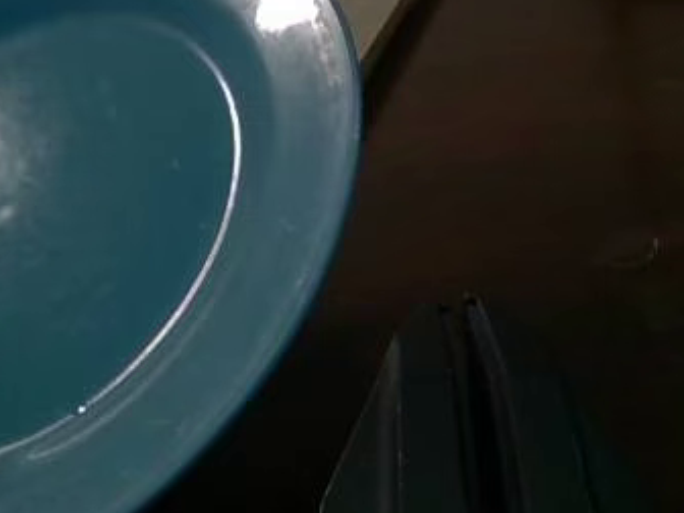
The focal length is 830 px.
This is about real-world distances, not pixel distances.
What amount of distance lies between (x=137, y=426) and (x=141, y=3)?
0.422 feet

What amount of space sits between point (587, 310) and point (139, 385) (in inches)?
4.93

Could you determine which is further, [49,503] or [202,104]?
[202,104]

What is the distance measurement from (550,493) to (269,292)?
0.099 m

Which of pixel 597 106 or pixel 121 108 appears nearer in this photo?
pixel 121 108

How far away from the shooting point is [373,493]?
2.95 inches

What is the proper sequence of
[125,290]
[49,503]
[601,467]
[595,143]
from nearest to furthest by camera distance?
[601,467], [49,503], [125,290], [595,143]

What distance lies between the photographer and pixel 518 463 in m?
0.074

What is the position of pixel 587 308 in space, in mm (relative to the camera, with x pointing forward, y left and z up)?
(230, -70, -14)

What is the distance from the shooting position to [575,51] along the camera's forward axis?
353 millimetres

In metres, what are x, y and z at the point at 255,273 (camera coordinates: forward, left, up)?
(0.171, 0.018, -0.003)

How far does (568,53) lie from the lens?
13.87 inches

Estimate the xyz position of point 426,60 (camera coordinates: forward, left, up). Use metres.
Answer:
(0.400, -0.042, 0.098)

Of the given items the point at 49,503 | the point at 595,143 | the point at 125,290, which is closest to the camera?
the point at 49,503

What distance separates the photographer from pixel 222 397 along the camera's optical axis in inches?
6.06

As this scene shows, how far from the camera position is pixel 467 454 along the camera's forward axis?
7.8cm

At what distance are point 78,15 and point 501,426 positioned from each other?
215 mm

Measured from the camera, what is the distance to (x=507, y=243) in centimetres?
26.5

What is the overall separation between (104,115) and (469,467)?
0.582 feet

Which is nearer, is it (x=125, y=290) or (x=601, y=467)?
(x=601, y=467)

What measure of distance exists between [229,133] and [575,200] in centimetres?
12.6

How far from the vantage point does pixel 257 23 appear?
0.206 meters

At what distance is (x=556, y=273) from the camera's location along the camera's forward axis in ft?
0.808
